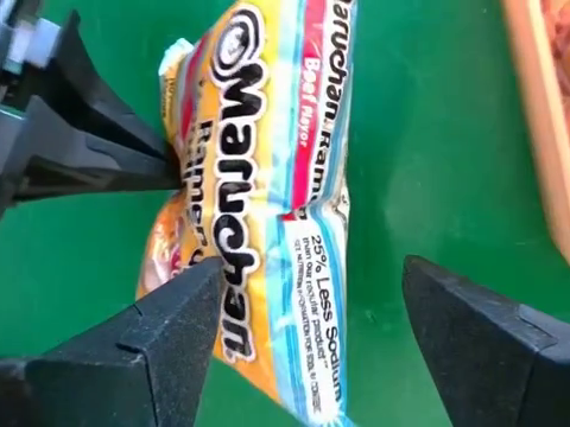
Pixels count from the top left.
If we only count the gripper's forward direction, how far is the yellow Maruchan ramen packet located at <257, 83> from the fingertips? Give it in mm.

20 millimetres

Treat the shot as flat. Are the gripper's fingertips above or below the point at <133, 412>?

above

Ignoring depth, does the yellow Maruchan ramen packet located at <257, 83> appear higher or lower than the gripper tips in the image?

higher

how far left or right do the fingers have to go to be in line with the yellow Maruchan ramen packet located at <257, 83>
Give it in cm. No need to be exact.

left 2 centimetres

